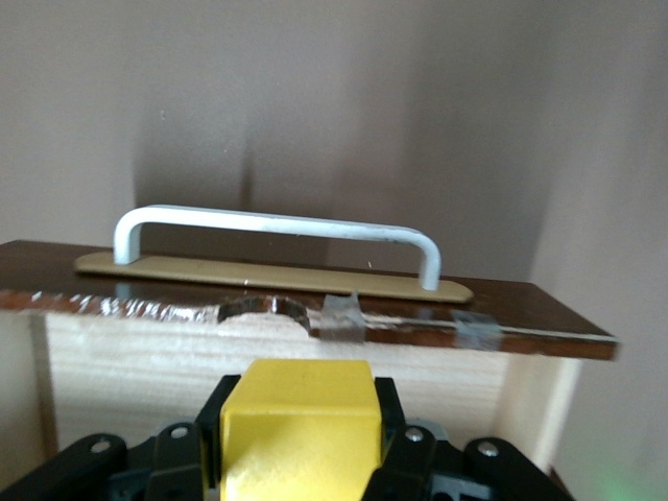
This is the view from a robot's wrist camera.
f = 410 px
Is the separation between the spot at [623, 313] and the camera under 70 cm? Yes
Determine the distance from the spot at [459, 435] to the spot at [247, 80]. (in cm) 30.2 cm
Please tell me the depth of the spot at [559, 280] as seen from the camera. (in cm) 37.6 cm
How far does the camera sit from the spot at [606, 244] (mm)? 365 mm
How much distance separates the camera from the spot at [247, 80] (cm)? 32.0 cm
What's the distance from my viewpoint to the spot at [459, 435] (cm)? 26.0 cm
